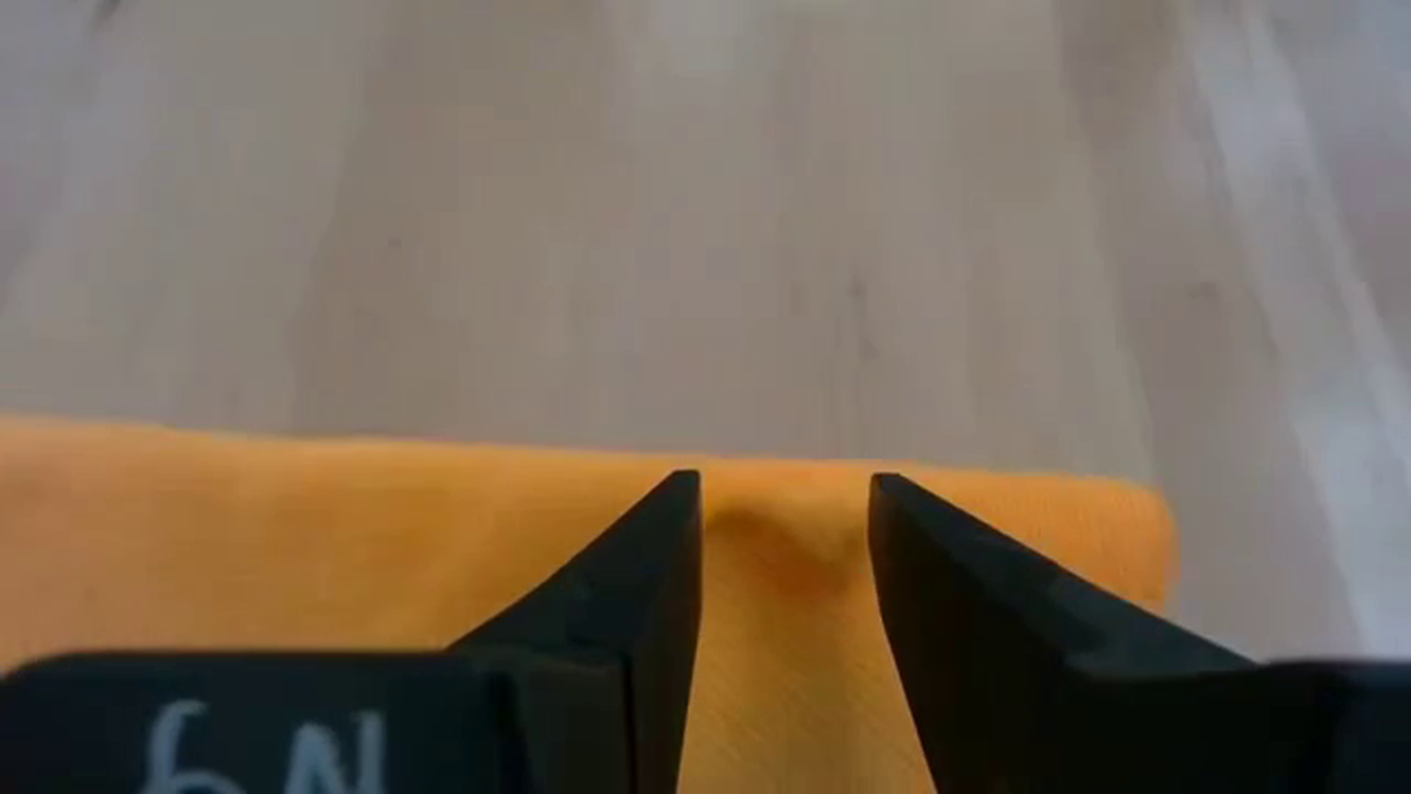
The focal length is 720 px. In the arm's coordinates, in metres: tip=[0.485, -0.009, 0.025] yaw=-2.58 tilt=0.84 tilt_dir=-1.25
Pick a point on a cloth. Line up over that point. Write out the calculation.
Cloth: pixel (192, 541)
Where the gripper would land: (748, 547)
Offset right in the picture ≈ -0.088 m
Offset up in the picture ≈ -0.004 m
Picture right, in the arm's axes = (cos(yaw), sin(yaw)) = (cos(-2.58), sin(-2.58)) = (-0.846, -0.533)
Picture up, in the arm's axes = (-sin(yaw), cos(yaw)) = (0.533, -0.846)
Move = offset right × picture right + offset up × picture up = -0.088 × (-0.846, -0.533) + (-0.004) × (0.533, -0.846) = (0.072, 0.050) m
Goal = tip + move = (0.485, -0.009) + (0.072, 0.050) = (0.557, 0.041) m
Distance to move = √(0.072² + 0.050²) = 0.088 m
Lined up before moving (within 0.02 m)? 0.088 ≥ 0.02, so no
